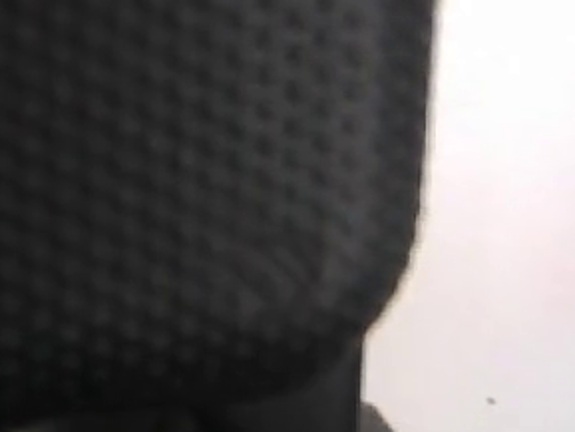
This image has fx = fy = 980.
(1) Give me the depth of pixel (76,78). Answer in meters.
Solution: Along the camera's viewing axis, pixel (76,78) is 0.061 m out.
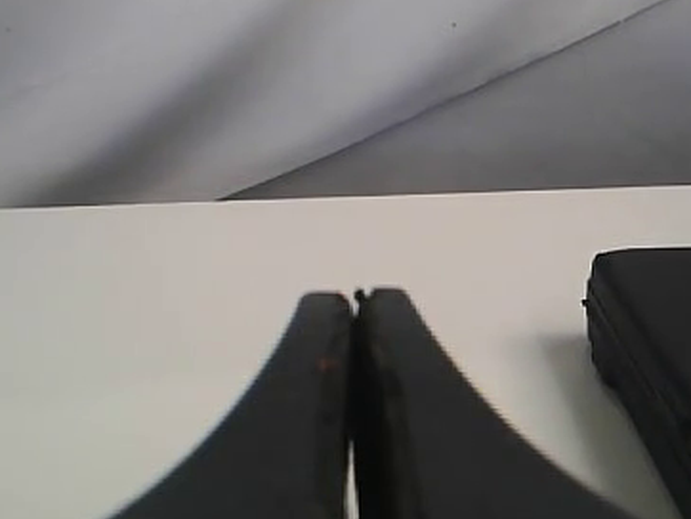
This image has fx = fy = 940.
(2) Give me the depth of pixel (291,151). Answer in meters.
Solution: Along the camera's viewing axis, pixel (291,151) is 0.957 m out.
